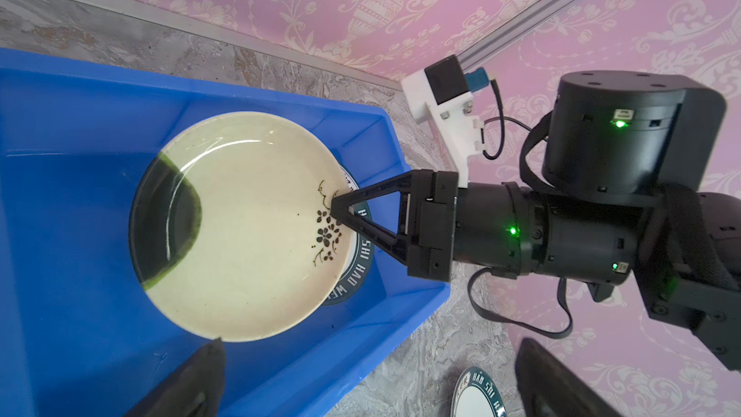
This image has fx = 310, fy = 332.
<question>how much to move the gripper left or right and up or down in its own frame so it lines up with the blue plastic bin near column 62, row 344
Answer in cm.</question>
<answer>Left 19.7cm, down 9.0cm</answer>
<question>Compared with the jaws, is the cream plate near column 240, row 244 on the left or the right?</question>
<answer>Left</answer>
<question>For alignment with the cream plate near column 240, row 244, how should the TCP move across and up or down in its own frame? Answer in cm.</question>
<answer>Left 9.7cm, down 5.9cm</answer>
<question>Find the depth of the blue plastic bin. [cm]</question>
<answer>19.9cm</answer>
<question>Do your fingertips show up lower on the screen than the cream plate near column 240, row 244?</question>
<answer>Yes</answer>
